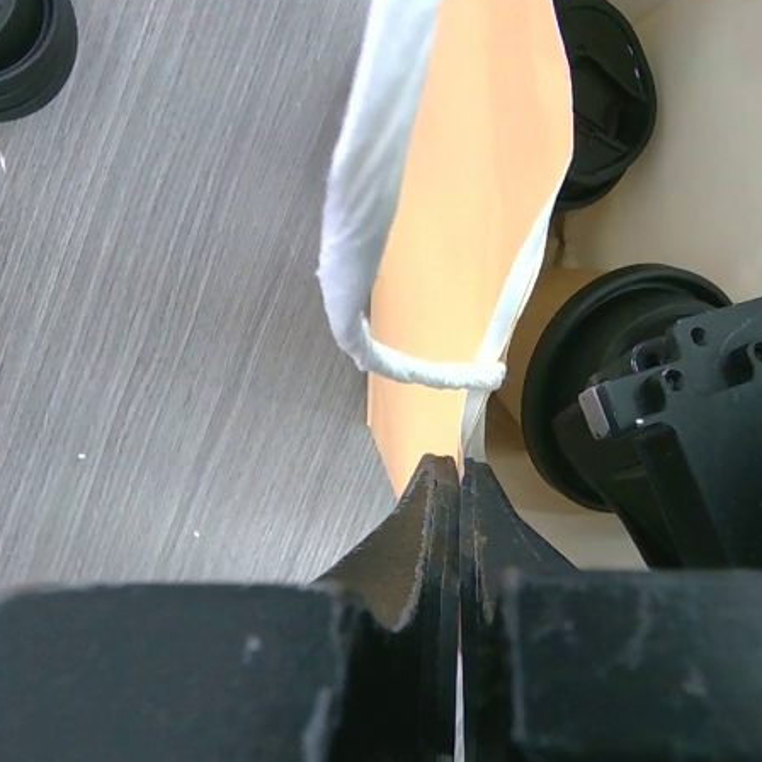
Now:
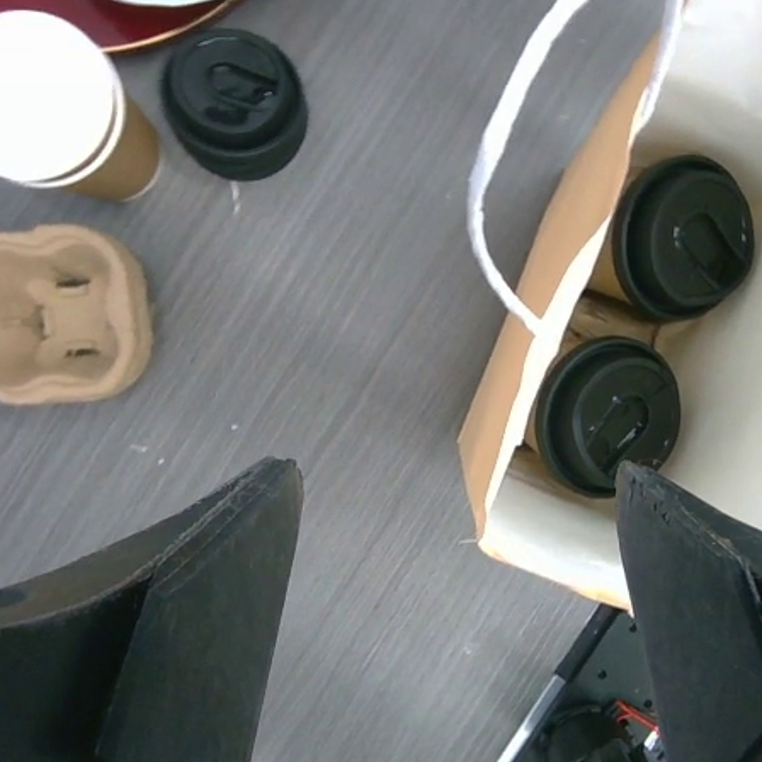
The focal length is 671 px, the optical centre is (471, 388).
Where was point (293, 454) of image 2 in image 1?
[169, 474]
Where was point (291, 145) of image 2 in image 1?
[58, 59]
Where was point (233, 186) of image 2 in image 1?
out of view
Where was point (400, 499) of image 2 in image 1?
[317, 495]
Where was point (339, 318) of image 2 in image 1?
[188, 291]
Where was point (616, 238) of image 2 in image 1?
hidden
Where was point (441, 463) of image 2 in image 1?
[356, 446]
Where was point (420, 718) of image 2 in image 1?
hidden
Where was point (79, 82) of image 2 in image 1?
out of view
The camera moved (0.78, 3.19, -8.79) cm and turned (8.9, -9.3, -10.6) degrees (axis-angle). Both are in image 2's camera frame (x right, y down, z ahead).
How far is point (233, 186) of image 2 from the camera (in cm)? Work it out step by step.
In image 1: out of view, so can't triangulate
Depth by eye ≈ 45.7 cm
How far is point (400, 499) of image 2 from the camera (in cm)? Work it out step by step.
In image 1: (317, 495)
Lens distortion: small
Corrected for the turn = (317, 495) rotated by (-8.9, 9.3, 10.6) degrees = (398, 580)
Disparity in y = 580 − 499 = 81 px
Pixels from centre = 580 − 388 = 192 px
Depth = (focal length × move down − pixels from centre × move ahead) ÷ disparity = (671 × 3.19 − 192 × (-8.79)) ÷ 81 = (2140.49 − (-1687.68)) ÷ 81 = 3828.17 ÷ 81 = 47.3 cm
